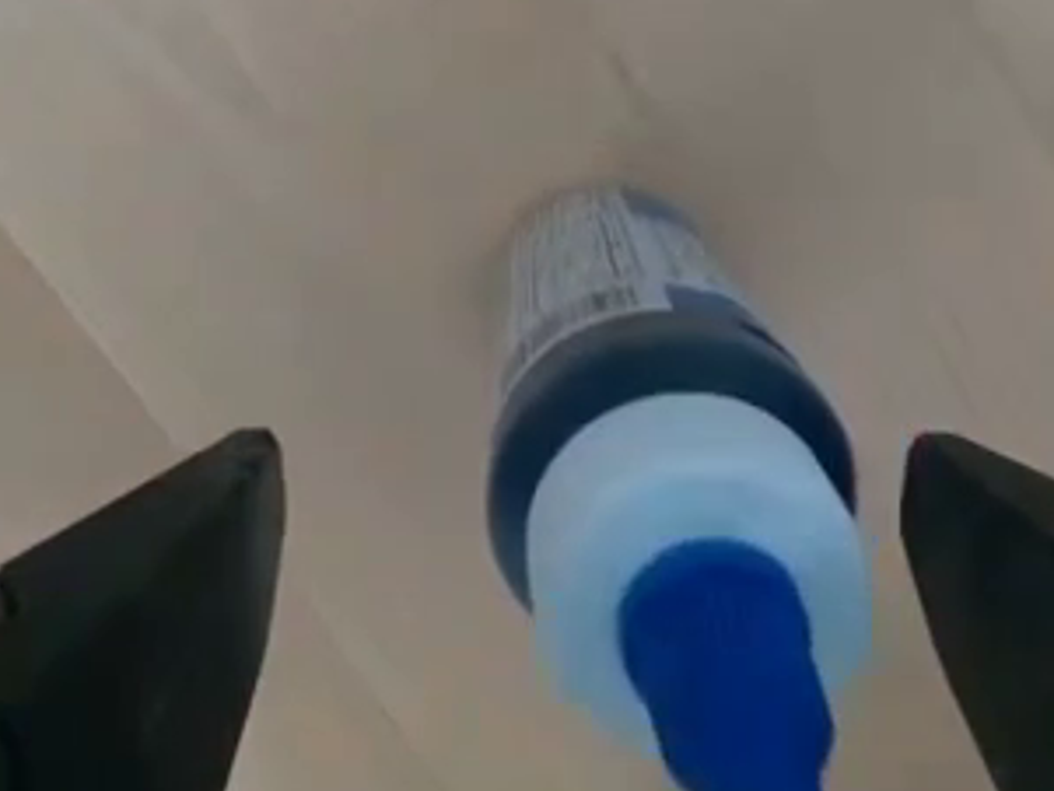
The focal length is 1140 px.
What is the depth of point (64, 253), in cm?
17.2
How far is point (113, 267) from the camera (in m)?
0.172
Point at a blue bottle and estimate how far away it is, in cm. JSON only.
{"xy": [670, 470], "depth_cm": 8.8}
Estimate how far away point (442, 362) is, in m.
0.176
